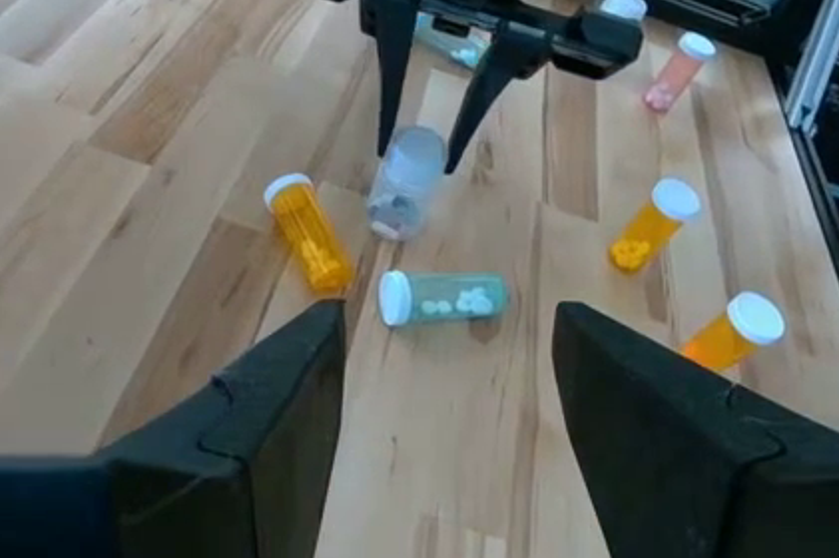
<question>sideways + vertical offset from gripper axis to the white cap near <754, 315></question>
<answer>right by 163 millimeters, down by 97 millimeters</answer>
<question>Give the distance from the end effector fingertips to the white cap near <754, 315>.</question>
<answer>266 millimeters</answer>
